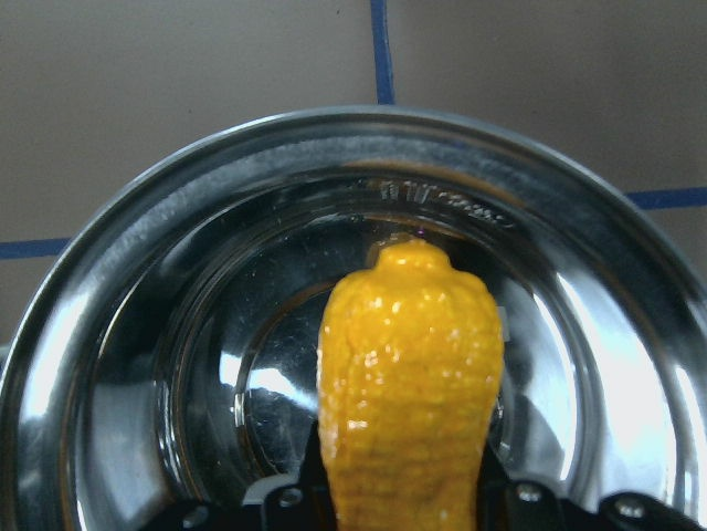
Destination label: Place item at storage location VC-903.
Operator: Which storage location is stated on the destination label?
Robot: VC-903
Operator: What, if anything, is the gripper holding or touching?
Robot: The gripper appears to be holding a yellow corn cob.
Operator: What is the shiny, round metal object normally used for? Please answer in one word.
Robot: Cooking
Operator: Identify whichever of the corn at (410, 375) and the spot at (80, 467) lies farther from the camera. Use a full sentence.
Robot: Comparing the spot at (80, 467) and the corn at (410, 375), the more distant object is the spot at (80, 467).
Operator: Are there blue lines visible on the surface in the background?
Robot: Yes, there are.
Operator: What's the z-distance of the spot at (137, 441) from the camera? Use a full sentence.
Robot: Along the camera's viewing axis, the spot at (137, 441) is 204 mm out.
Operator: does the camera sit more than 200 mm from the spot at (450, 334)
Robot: No.
